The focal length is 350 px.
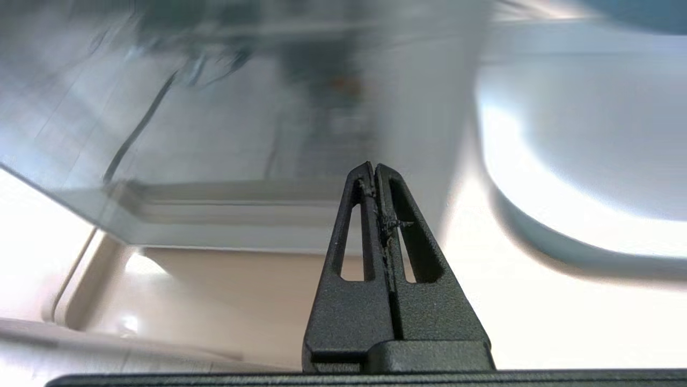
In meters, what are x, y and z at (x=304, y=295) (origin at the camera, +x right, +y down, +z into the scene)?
(-0.048, 0.117, 0.405)

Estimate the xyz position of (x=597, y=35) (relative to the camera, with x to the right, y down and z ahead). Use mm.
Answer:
(385, -241, 531)

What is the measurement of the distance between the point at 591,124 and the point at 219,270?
53.6 centimetres

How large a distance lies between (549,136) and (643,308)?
233mm

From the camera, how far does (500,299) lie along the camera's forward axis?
1.248ft

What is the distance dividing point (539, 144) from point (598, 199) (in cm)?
9.9

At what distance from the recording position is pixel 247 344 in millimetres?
384

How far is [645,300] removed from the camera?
36.4cm

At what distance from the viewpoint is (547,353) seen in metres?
0.347

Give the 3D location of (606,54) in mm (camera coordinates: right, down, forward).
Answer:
(397, -212, 530)

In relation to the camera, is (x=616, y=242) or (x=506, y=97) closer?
(x=616, y=242)

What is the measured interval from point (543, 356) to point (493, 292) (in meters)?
0.074

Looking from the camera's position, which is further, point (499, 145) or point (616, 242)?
point (499, 145)

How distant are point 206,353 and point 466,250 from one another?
1.036 feet

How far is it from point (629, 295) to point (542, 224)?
0.394 feet

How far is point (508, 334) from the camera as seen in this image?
0.361 m

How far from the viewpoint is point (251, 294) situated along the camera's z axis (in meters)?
0.412

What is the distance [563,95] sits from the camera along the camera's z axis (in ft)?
1.683

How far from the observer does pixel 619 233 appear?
1.170 feet

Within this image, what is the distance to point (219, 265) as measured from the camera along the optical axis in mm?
437

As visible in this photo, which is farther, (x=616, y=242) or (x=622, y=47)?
(x=622, y=47)
